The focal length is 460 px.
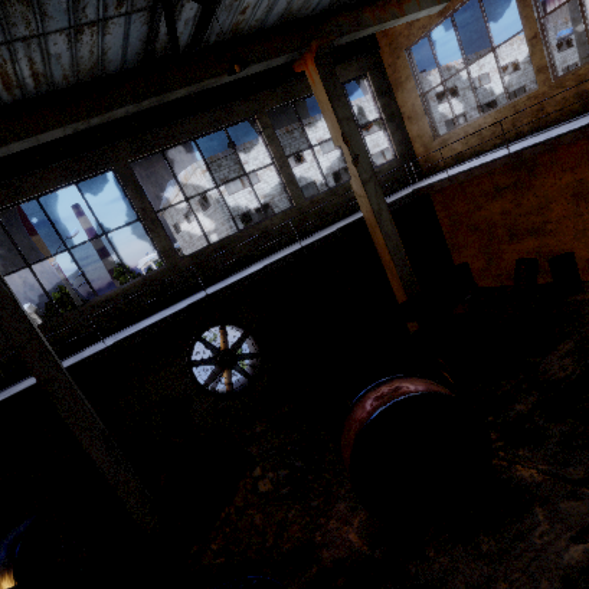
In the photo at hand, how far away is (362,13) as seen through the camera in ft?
37.6

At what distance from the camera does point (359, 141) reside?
1132 cm

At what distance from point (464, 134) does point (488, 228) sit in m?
2.82

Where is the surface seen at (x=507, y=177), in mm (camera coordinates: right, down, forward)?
(6013, -3155, 13064)

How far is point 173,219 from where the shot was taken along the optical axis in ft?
164

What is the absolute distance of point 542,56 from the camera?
11051 mm

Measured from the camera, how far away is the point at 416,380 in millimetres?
6568

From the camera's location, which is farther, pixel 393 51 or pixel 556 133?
pixel 393 51

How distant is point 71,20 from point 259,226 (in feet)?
19.4

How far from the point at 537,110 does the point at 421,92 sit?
157 inches

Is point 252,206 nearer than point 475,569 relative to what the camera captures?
No

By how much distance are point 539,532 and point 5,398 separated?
9219 mm

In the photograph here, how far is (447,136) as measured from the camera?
564 inches

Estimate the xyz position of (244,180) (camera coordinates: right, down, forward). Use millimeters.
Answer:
(-5250, -12088, 53926)

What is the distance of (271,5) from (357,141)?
14.3 ft

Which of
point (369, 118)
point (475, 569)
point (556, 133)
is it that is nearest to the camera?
point (475, 569)

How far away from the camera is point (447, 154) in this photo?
47.9 ft

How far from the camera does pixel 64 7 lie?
9.17 m

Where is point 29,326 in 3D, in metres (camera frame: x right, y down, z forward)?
(-4.65, 0.64, 8.51)

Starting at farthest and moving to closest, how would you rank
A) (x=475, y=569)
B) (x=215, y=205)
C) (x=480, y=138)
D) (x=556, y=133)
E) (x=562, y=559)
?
(x=215, y=205)
(x=480, y=138)
(x=556, y=133)
(x=475, y=569)
(x=562, y=559)

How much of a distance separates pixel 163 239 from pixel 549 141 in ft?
29.8

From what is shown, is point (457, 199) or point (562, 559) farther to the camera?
point (457, 199)

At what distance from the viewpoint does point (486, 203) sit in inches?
554
